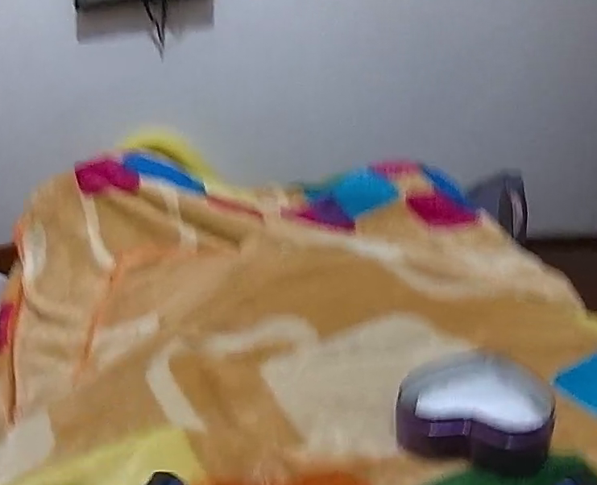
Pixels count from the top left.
Measured from the camera, the surface at <300, 25> sits behind the surface at <474, 273> by 30 inches.
The depth of the surface at <53, 142> is 57 inches.
For the surface at <63, 226> versus the surface at <592, 369>, the deeper object is the surface at <63, 226>.
From the camera's viewpoint, the farther of the surface at <467, 40> and the surface at <342, 307> is the surface at <467, 40>.
The estimated distance from the surface at <467, 40> to the surface at <474, 273> is 47 inches.
